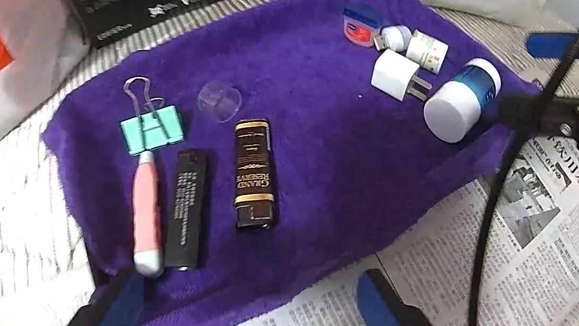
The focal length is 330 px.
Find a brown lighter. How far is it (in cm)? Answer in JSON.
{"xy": [253, 174], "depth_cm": 20.1}
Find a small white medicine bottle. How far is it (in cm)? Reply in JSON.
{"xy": [429, 51], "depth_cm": 22.1}
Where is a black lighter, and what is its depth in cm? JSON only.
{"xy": [188, 210], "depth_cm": 19.5}
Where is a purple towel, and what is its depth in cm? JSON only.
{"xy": [298, 93], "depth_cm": 24.4}
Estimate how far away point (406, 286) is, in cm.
16.9
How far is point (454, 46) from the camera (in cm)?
22.8
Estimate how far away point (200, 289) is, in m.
0.181
